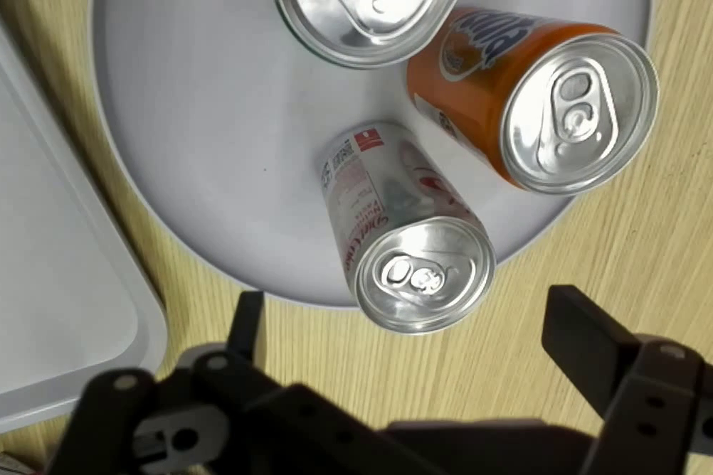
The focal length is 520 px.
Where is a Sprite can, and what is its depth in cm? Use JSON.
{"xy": [375, 28], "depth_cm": 15.2}
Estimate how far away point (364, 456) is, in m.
0.078
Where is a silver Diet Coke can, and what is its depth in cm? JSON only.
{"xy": [357, 188], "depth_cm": 21.7}
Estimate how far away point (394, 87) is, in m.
0.265
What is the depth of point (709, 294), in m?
0.353
